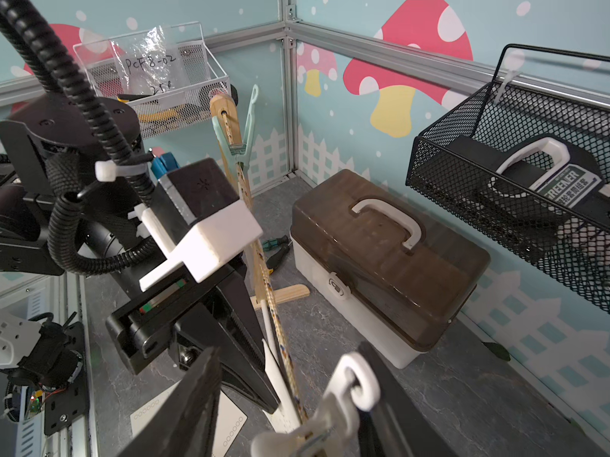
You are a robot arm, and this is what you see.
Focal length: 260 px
From the wrist camera view, is the white clothespin on the gripper's left side?
Answer: no
Question for the scene: gripper goes 29 inches ahead in its facing direction — is the brown-lidded toolbox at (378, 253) still beyond it?
Answer: no
How far apart sideways are the gripper tips and the brown-lidded toolbox, and in what direction, in inches?
Answer: right: 6.2 inches
